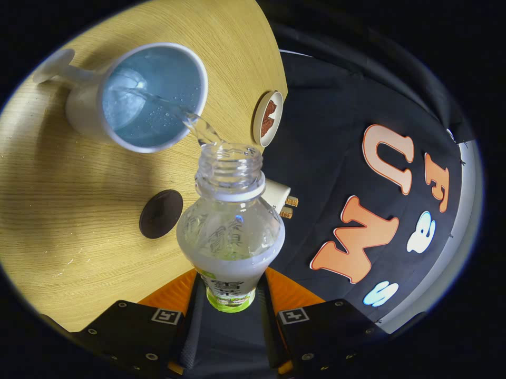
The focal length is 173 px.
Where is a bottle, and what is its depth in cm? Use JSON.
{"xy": [230, 231], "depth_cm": 7.9}
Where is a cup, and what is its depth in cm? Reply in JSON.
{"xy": [143, 97], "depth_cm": 13.2}
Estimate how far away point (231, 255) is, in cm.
7.7
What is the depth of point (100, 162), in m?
0.150
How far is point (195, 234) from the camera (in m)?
0.083
